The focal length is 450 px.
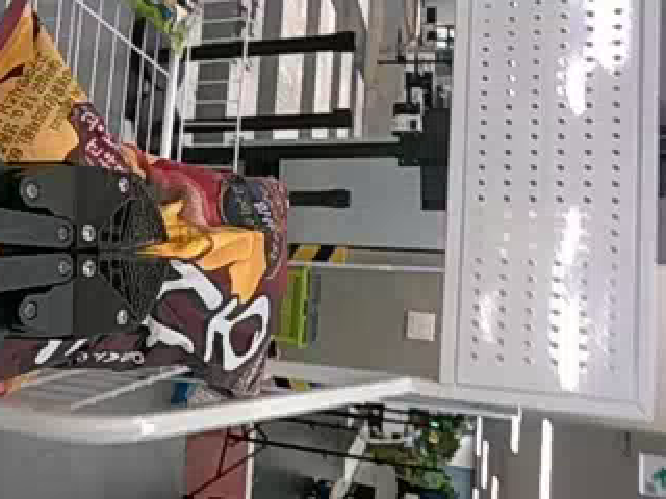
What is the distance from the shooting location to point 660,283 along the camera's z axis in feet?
6.149

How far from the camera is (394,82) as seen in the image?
291.81 inches

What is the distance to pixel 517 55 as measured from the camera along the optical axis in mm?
474

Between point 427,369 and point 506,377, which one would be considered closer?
point 506,377

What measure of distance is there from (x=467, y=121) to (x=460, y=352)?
240mm

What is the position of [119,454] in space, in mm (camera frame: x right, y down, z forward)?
(-839, 806, 1742)

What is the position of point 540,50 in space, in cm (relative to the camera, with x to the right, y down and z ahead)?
(21.4, -20.6, 47.0)

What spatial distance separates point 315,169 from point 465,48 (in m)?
1.832

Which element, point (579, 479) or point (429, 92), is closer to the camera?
point (579, 479)

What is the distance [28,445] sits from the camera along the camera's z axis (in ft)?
4.432

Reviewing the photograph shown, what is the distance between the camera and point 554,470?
2915 mm

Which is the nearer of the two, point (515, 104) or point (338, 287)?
point (515, 104)

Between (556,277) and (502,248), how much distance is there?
0.057 meters

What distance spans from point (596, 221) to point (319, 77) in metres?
3.937

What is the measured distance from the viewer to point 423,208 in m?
1.520

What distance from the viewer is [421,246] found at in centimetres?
216.2

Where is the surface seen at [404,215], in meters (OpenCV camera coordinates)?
(0.344, -0.166, 2.186)

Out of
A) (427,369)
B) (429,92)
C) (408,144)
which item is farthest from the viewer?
(429,92)

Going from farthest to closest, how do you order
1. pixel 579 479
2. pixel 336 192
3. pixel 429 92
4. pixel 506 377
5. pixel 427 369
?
pixel 429 92, pixel 579 479, pixel 427 369, pixel 336 192, pixel 506 377

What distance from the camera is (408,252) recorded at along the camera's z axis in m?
2.196

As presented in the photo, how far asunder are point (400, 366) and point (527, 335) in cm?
173.2

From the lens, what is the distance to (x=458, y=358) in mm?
459

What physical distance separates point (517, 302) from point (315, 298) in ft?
5.416
